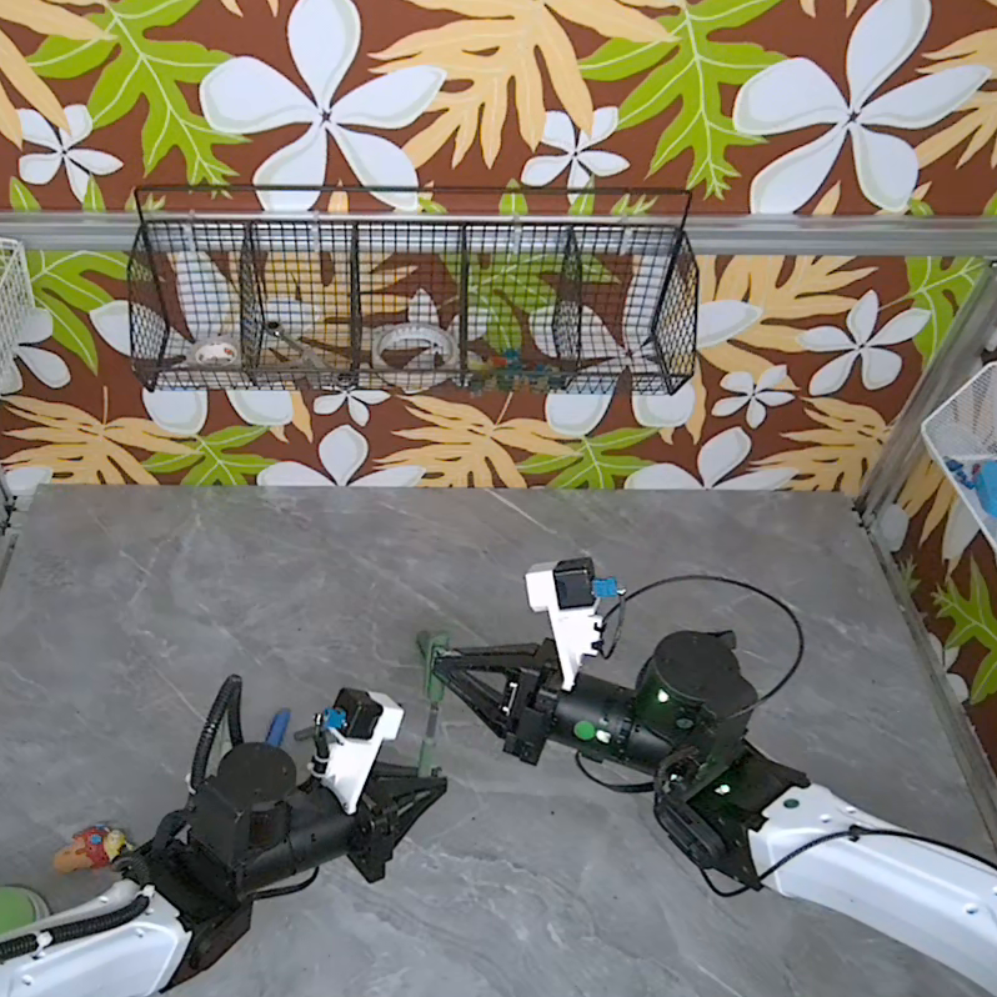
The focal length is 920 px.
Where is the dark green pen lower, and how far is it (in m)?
(420, 770), 0.774 m
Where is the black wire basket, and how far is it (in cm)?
(295, 291), 101.4 cm
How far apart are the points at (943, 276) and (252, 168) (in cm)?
75.9
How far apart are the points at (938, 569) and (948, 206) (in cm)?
41.9
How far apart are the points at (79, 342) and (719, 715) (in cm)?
84.6
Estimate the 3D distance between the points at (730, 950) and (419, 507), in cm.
64.4
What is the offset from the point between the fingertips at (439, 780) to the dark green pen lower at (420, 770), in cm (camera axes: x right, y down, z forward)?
-1.7, -1.3, -2.3
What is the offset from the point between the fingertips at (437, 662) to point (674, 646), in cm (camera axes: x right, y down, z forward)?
15.4, -1.9, -10.9
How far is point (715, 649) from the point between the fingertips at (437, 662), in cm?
21.3
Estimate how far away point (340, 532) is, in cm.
120.5
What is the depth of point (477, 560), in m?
1.173
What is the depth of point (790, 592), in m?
1.148
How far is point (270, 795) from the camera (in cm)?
63.5
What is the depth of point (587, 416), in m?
1.166
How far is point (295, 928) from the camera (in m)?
0.873
